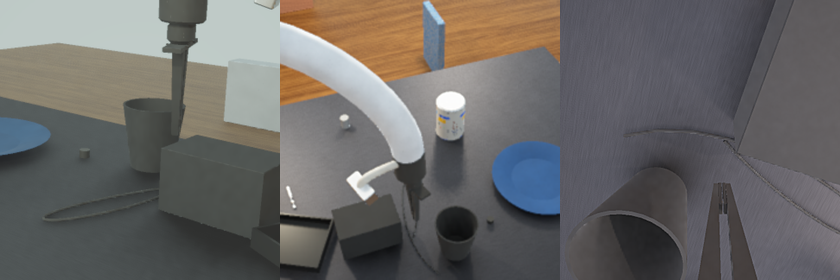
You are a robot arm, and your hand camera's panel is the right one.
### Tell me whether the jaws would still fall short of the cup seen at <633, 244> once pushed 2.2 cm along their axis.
Yes.

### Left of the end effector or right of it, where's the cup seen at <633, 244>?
left

